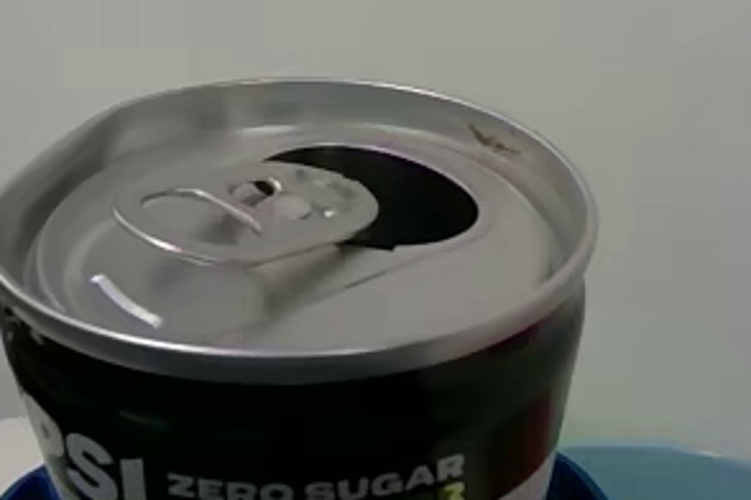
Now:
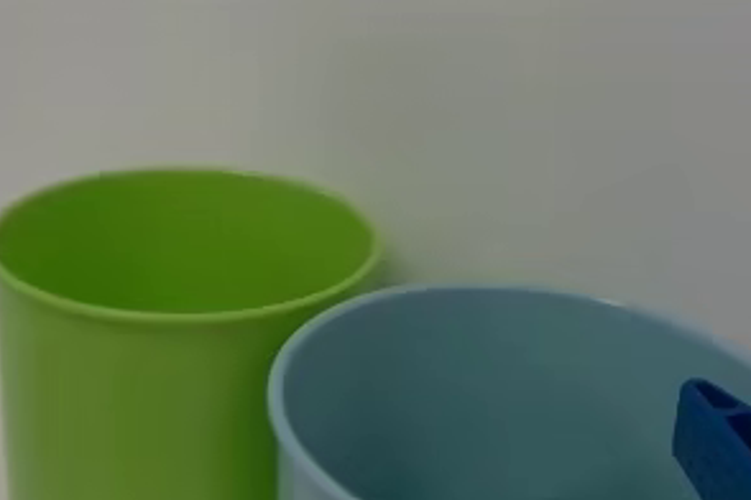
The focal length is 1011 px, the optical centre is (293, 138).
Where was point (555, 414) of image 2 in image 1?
out of view
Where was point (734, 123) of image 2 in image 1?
out of view
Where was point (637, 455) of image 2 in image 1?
out of view
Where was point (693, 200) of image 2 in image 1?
out of view
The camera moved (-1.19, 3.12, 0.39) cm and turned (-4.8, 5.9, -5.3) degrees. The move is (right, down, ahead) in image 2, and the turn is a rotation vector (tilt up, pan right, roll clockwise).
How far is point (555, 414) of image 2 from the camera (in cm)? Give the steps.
Match in image 1: out of view, so can't triangulate
Estimated depth ~ 37.6 cm
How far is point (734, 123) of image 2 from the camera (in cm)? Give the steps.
Match in image 1: out of view, so can't triangulate
Estimated depth ~ 33.7 cm
